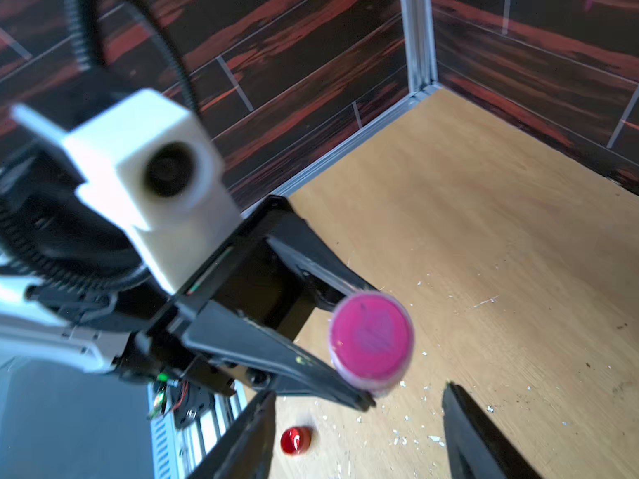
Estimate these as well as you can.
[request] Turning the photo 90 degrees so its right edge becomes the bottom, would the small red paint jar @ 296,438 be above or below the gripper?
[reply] above
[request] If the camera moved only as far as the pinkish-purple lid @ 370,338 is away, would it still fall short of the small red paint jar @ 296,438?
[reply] yes
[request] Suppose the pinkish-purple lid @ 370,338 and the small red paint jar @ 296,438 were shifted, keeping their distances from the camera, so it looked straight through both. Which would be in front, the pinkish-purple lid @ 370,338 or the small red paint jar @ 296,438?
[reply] the pinkish-purple lid
